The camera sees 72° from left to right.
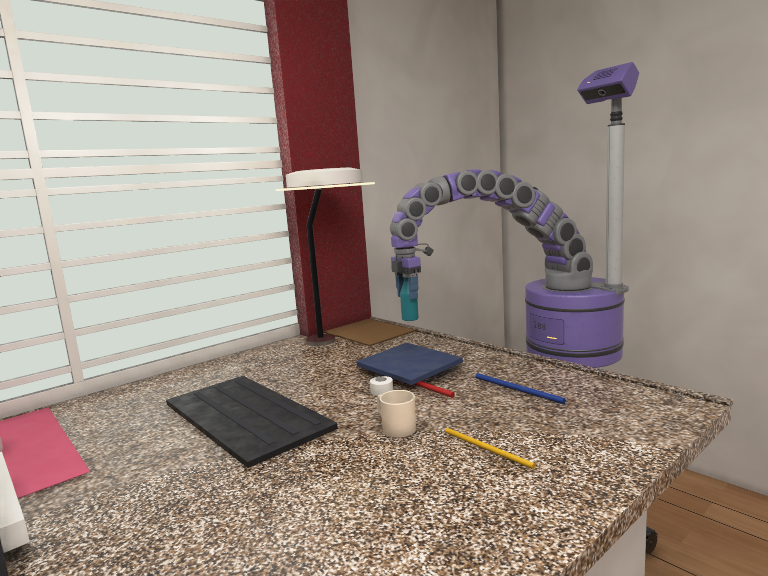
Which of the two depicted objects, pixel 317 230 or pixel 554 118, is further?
pixel 554 118

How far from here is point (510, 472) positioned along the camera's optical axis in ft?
3.69

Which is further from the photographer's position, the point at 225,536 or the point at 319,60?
the point at 319,60

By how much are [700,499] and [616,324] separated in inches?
48.05

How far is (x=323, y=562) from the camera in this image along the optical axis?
89.6 cm

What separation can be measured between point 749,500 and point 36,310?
2977 millimetres

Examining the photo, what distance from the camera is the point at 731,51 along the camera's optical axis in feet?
7.17

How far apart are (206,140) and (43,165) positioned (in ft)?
1.76

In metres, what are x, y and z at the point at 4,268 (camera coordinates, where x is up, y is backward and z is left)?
(0.058, -1.572, 1.138)

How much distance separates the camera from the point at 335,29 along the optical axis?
2.15m

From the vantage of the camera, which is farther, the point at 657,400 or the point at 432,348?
the point at 432,348

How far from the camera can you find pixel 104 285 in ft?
5.80

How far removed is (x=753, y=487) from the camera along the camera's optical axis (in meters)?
2.43

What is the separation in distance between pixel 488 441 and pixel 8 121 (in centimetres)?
163.7

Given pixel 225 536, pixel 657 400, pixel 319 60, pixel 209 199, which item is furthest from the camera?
pixel 319 60

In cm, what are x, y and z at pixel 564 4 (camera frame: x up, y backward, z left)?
(144.8, -267.6, -92.2)

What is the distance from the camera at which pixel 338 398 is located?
1.57 m

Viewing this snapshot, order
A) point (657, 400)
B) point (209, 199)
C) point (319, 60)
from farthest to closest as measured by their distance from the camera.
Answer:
point (319, 60), point (209, 199), point (657, 400)

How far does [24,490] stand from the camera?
46.38 inches

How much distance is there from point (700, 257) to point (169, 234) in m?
2.30

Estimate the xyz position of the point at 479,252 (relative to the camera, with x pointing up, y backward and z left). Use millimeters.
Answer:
(209, -3078, -561)

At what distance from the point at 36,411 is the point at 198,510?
35.28 inches

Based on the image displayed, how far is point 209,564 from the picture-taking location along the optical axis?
2.987ft
